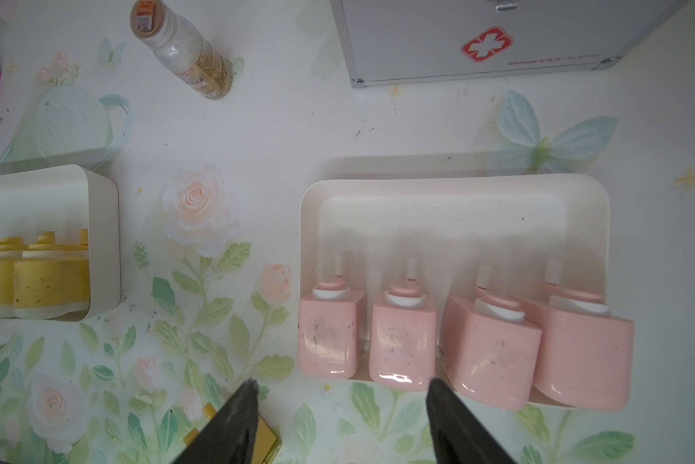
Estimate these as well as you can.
Query: What left-right and up-down translation of the end effector aligns it with the yellow sharpener near (268, 443), leaving depth alone?
Result: left: 3.4 inches and down: 9.5 inches
Query: How much more must the gripper move forward for its fingers to be level with the yellow sharpener near (268, 443)?
Result: approximately 4.3 inches
